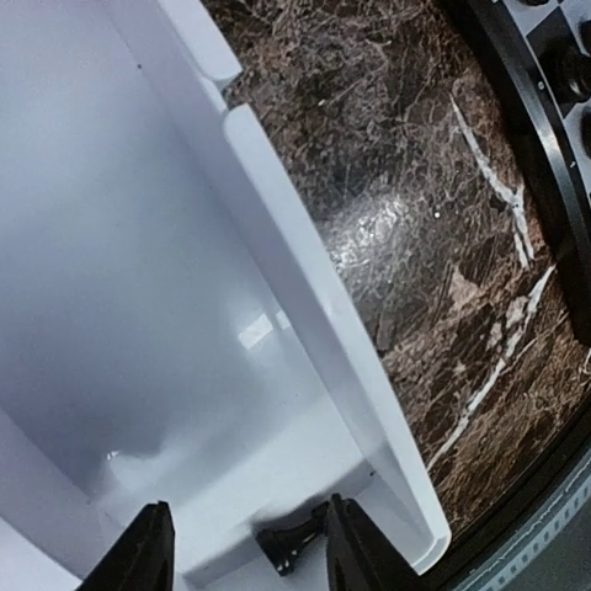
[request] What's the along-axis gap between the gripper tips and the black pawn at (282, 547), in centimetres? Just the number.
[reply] 1.5
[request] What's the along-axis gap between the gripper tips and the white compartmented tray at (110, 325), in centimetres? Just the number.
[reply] 2.5
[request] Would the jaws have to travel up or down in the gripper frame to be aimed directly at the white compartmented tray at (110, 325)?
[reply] up
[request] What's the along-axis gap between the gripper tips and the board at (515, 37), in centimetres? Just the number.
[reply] 5.4
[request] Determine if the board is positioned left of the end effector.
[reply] No
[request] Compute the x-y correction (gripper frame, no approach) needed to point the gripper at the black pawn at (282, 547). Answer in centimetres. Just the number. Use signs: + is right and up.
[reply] (1.1, -3.6)
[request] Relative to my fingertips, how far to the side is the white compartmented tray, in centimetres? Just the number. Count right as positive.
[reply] -3.4
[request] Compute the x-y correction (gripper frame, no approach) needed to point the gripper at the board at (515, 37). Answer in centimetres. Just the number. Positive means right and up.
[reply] (8.0, 12.1)
